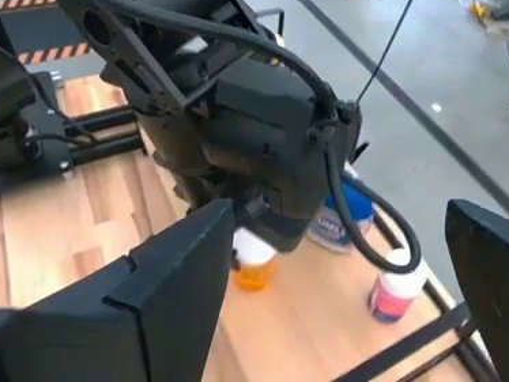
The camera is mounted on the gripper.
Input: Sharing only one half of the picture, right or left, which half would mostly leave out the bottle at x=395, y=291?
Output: left
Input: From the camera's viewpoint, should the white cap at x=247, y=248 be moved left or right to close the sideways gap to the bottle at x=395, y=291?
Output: right
